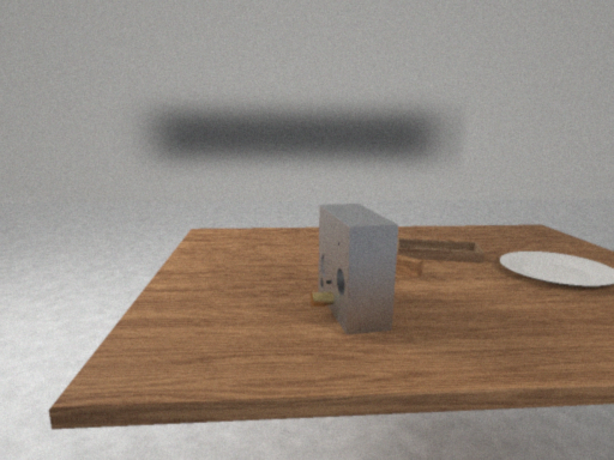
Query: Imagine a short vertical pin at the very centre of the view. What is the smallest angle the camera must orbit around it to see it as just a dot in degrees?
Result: 76 degrees
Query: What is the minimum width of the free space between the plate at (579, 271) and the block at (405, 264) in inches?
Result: 7 in
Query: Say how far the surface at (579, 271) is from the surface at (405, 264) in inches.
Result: 16 in
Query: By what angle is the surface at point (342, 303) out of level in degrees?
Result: 90 degrees
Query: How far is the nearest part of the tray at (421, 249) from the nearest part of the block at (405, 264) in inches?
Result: 4 in
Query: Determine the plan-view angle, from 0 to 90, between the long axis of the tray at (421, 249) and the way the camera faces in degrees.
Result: 79 degrees
